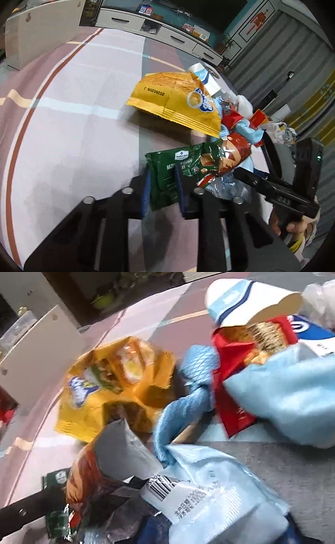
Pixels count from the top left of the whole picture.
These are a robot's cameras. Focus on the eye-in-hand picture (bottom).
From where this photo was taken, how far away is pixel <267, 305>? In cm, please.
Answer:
About 19.6 cm.
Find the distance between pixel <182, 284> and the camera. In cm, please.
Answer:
168.7 cm or so.
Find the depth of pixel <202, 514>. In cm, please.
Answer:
I'd say 10.1 cm.
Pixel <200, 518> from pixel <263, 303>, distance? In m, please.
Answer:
That's roughly 0.192 m.
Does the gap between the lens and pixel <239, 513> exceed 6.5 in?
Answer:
no
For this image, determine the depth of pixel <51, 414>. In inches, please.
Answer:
Approximately 14.1 in.
